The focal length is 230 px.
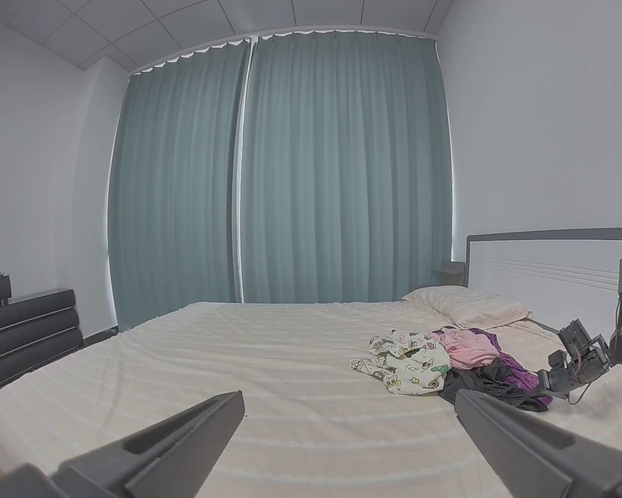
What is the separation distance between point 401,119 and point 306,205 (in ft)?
3.618

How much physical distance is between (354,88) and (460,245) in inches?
63.52

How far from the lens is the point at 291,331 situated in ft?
3.274

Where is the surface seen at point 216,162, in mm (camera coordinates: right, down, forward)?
(-825, -758, 1956)

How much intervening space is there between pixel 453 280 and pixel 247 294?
167.3 centimetres

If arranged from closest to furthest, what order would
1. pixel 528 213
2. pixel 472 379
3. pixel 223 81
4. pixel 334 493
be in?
pixel 334 493, pixel 472 379, pixel 528 213, pixel 223 81

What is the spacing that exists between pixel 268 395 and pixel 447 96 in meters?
2.491

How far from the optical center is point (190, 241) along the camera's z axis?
1.994 meters

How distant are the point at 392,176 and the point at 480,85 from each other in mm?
965

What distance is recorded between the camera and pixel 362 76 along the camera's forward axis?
1819 millimetres

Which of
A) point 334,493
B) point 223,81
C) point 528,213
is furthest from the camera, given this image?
point 223,81

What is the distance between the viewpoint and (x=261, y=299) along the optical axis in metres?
1.918

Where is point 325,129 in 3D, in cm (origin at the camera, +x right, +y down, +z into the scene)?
(9.4, -99.6, 185.6)

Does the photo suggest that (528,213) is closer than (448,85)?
Yes

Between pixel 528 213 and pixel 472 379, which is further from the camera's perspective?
pixel 528 213

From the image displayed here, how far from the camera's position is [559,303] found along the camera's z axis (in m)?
0.600

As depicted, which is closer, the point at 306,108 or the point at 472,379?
the point at 472,379

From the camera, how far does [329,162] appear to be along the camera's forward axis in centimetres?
185.1

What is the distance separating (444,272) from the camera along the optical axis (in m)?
1.642

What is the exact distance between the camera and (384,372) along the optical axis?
550mm

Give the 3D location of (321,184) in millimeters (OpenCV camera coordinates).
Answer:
(77, -516, 1858)

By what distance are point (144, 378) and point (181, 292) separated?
159.5 cm

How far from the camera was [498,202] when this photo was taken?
1.111m
